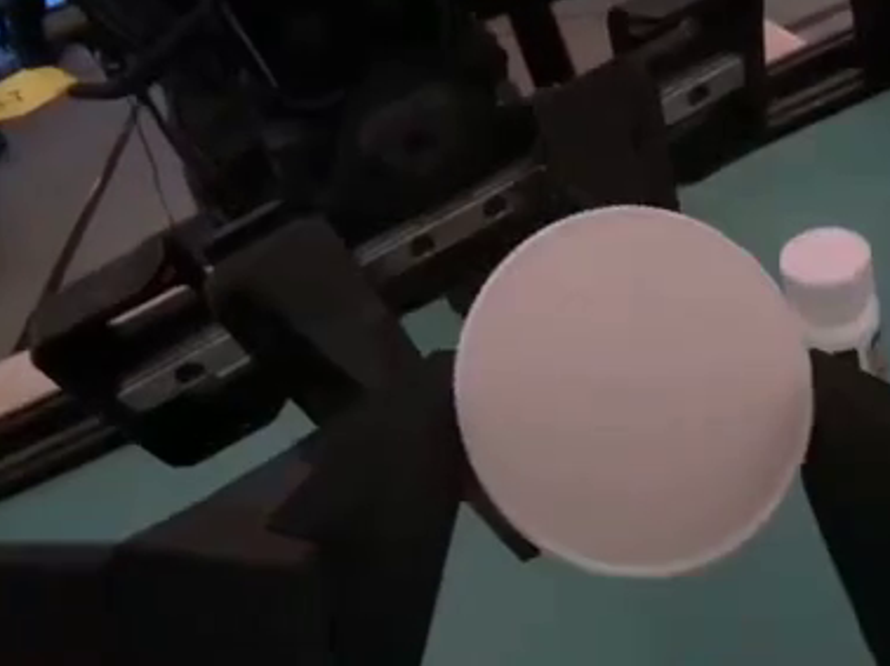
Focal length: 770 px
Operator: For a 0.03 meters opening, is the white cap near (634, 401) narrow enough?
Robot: No.
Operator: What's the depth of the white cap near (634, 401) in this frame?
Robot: About 9 centimeters.
